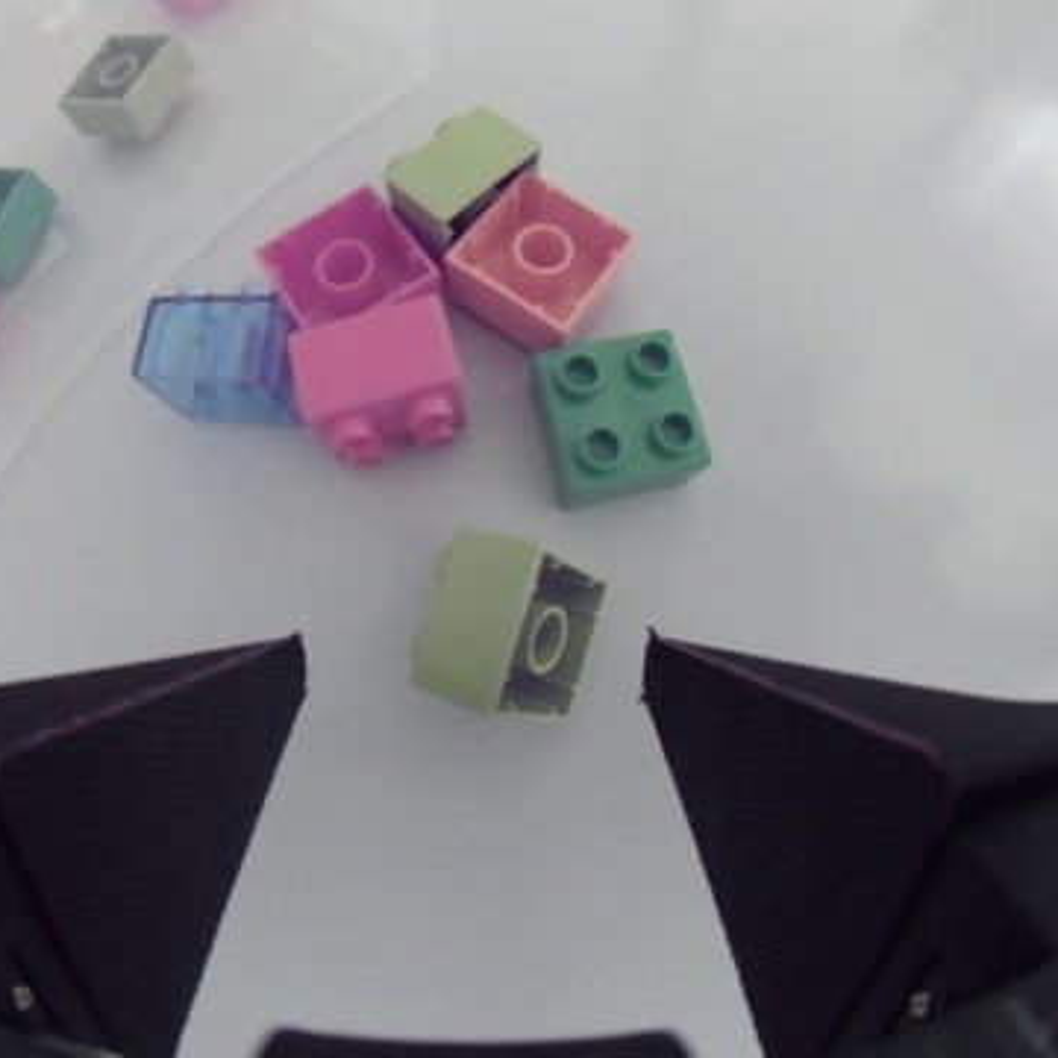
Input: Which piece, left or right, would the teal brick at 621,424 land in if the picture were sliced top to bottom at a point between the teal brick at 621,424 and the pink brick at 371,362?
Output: Right
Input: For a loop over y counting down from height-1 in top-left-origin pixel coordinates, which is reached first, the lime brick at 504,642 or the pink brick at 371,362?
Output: The lime brick
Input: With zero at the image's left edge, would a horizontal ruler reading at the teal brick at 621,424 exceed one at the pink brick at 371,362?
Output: Yes
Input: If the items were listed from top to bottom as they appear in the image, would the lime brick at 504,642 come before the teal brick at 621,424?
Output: No
